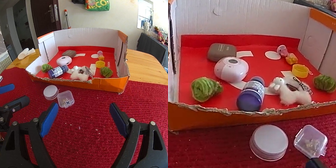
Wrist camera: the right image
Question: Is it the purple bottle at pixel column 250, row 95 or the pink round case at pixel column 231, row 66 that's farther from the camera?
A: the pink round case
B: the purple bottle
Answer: A

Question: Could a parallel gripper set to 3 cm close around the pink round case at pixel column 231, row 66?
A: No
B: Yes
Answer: A

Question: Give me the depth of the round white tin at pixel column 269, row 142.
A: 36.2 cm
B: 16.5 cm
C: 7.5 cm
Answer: B

